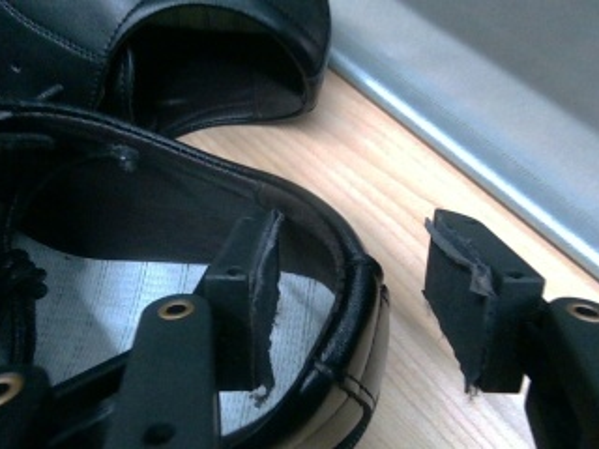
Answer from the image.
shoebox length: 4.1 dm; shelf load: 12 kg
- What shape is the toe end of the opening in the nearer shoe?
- rounded, like a U
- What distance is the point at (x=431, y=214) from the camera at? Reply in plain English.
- The camera's distance to the point at (x=431, y=214) comes out to 201 mm.
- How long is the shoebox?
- 4.1 dm
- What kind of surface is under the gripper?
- light wood-grain surface
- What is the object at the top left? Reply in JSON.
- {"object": "black shoe"}
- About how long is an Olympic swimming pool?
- 50 metres
